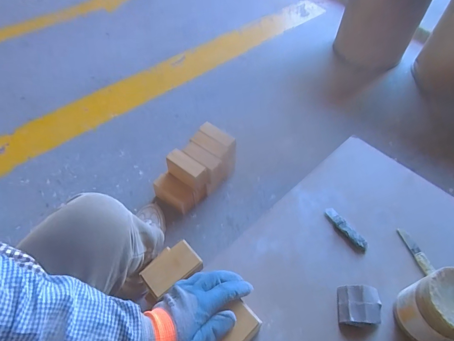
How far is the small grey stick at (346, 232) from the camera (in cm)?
55.0
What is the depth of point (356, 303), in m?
0.459
